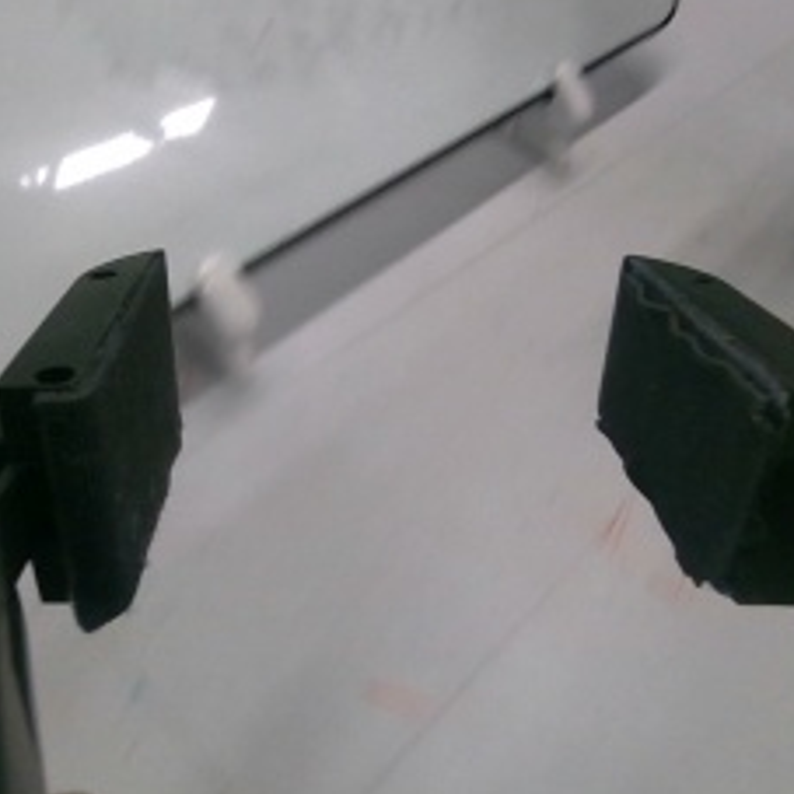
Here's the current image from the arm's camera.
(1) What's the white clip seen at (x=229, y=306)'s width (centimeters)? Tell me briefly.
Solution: The white clip seen at (x=229, y=306) has a width of 1.6 centimeters.
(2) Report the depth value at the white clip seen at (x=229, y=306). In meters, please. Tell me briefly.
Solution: The white clip seen at (x=229, y=306) has a depth from the camera of 0.201 meters.
